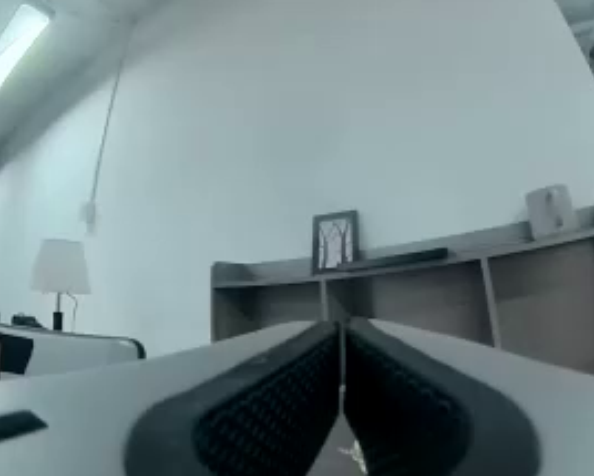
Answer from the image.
Question: Depth of the spot at pixel column 291, row 138 from the viewer? (Unit: cm)
Answer: 94.0 cm.

Question: Depth of the spot at pixel column 302, row 224 from the viewer? (Unit: cm)
Answer: 88.0 cm.

Question: Depth of the spot at pixel column 371, row 5 from the viewer? (Unit: cm)
Answer: 84.4 cm.

Question: Depth of the spot at pixel column 313, row 49 from the viewer? (Unit: cm)
Answer: 94.3 cm.

Question: Depth of the spot at pixel column 162, row 169 from the viewer? (Unit: cm)
Answer: 128.1 cm.

Question: Depth of the spot at pixel column 96, row 58 from the viewer? (Unit: cm)
Answer: 205.9 cm.

Question: Depth of the spot at pixel column 244, row 244 from the viewer? (Unit: cm)
Answer: 98.4 cm.

